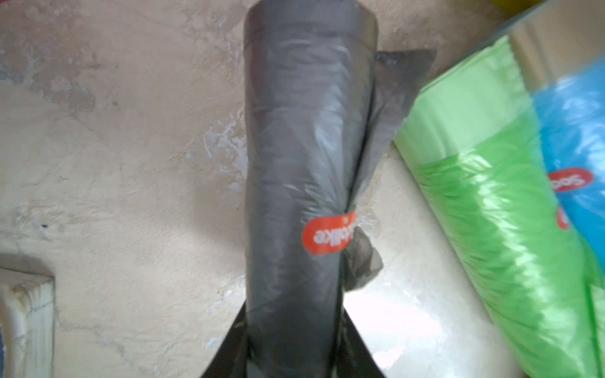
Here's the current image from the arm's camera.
The camera sees point (x=147, y=195) at a depth of 13.2 centimetres.
The camera is separated from point (x=176, y=181) by 13.0 centimetres.
The camera is separated from point (x=77, y=187) by 13.5 centimetres.
